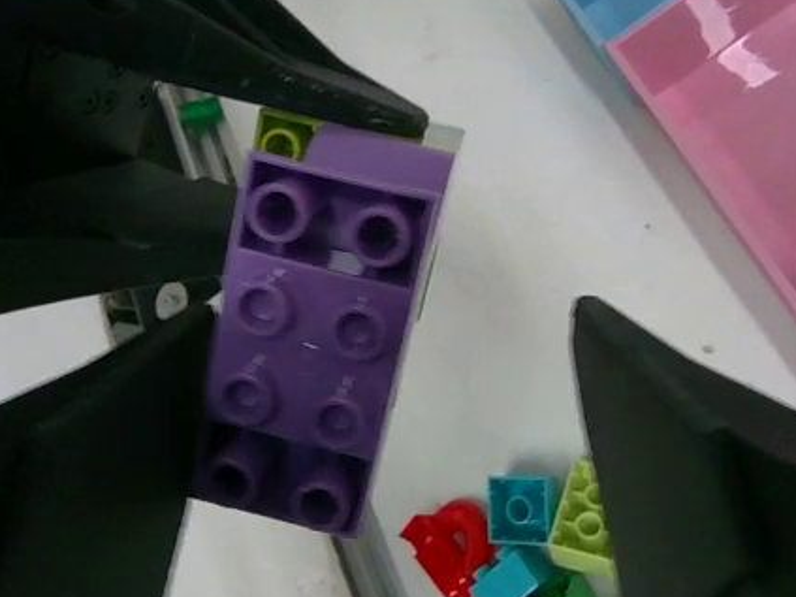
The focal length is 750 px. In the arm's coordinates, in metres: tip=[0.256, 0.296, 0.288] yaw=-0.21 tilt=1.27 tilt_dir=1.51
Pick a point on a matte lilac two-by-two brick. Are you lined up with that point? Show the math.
Matte lilac two-by-two brick: at (328, 260)
Going straight down, the gripper lands at: (395, 316)
Offset right in the picture ≈ 0.002 m
Offset up in the picture ≈ 0.004 m
Picture right, in the arm's axes = (cos(yaw), sin(yaw)) = (cos(-0.21), sin(-0.21)) = (0.978, -0.208)
Picture up, in the arm's axes = (-sin(yaw), cos(yaw)) = (0.208, 0.978)
Move = offset right * picture right + offset up * picture up = 0.002 * (0.978, -0.208) + 0.004 * (0.208, 0.978) = (0.003, 0.003) m
New position = tip + move = (0.256, 0.296) + (0.003, 0.003) = (0.259, 0.299) m
Distance to move = sqrt(0.003^2 + 0.003^2) = 0.004 m
Lined up (within 0.02 m)? 0.004 < 0.02, so yes
